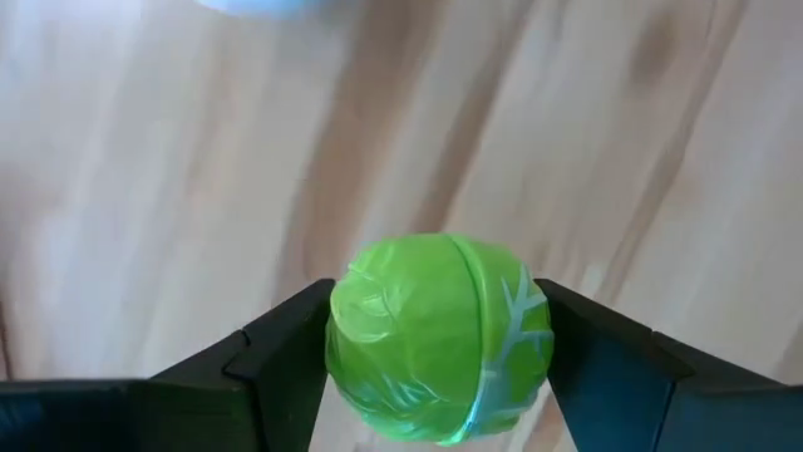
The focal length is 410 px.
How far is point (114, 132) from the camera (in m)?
0.250
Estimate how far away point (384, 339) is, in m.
0.075
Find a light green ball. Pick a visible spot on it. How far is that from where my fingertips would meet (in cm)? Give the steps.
Where the fingertips would meet: at (442, 301), depth ≈ 11.0 cm
Light green ball: at (442, 339), depth ≈ 7.5 cm
Ahead = object depth - fingertip depth = 7.5 - 11.0 = -3.5 cm
Right of the fingertips ≈ -0.3 cm
Down from the fingertips ≈ 0.1 cm
Straight-line distance = √(ahead² + right² + down²) = √((-3.5)² + (-0.3)² + 0.1²) = 3.5 cm
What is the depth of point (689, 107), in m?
0.198
